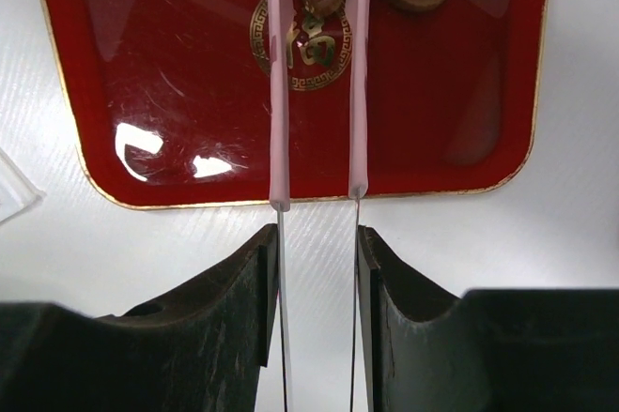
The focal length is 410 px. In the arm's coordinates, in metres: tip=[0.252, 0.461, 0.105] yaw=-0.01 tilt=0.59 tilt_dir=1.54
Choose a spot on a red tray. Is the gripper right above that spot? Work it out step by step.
Red tray: at (157, 22)
Spot straight below the gripper: (324, 174)
Offset right in the image: about -0.086 m
Offset up in the image: about 0.082 m
Image right, in the arm's axes = (cos(yaw), sin(yaw)) = (cos(-0.01), sin(-0.01)) = (1.000, -0.010)
Image up, in the arm's axes = (-sin(yaw), cos(yaw)) = (0.010, 1.000)
Move = offset right * image right + offset up * image up = -0.086 * (1.000, -0.010) + 0.082 * (0.010, 1.000) = (-0.085, 0.083) m
Target = tip + move = (0.252, 0.461) + (-0.085, 0.083) = (0.167, 0.544) m
Length of the move = sqrt((-0.085)^2 + 0.083^2) = 0.119 m
Lined up (within 0.02 m)? 0.119 >= 0.02, so no
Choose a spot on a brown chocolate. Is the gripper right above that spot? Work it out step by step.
Brown chocolate: at (320, 1)
Spot straight below the gripper: (324, 174)
Offset right in the image: about -0.001 m
Offset up in the image: about 0.091 m
Image right, in the arm's axes = (cos(yaw), sin(yaw)) = (cos(-0.01), sin(-0.01)) = (1.000, -0.010)
Image up, in the arm's axes = (-sin(yaw), cos(yaw)) = (0.010, 1.000)
Move = offset right * image right + offset up * image up = -0.001 * (1.000, -0.010) + 0.091 * (0.010, 1.000) = (0.000, 0.091) m
Target = tip + move = (0.252, 0.461) + (0.000, 0.091) = (0.252, 0.552) m
Length of the move = sqrt(0.000^2 + 0.091^2) = 0.091 m
Lined up (within 0.02 m)? 0.091 >= 0.02, so no
